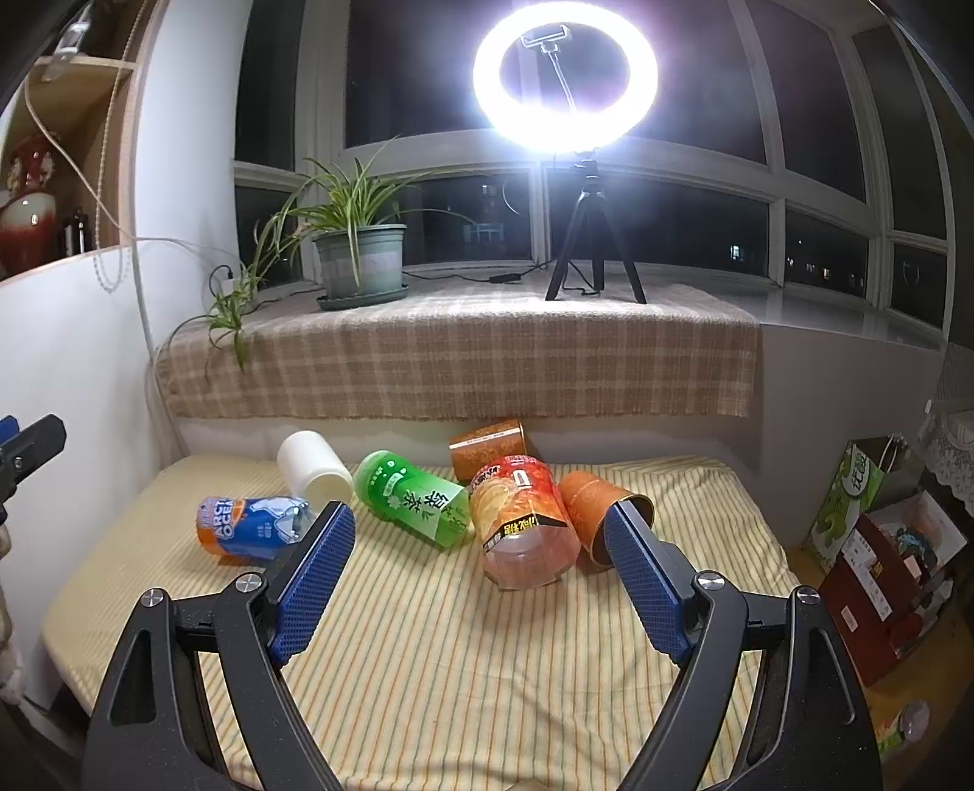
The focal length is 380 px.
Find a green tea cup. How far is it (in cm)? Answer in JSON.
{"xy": [414, 502], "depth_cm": 32.4}
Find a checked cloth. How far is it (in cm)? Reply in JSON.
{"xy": [457, 359], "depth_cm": 41.6}
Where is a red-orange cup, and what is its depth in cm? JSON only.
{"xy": [525, 528], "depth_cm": 25.2}
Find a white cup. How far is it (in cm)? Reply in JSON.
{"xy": [315, 470], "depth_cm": 34.7}
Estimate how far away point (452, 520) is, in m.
0.32
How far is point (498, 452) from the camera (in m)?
0.40
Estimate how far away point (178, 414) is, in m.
0.50
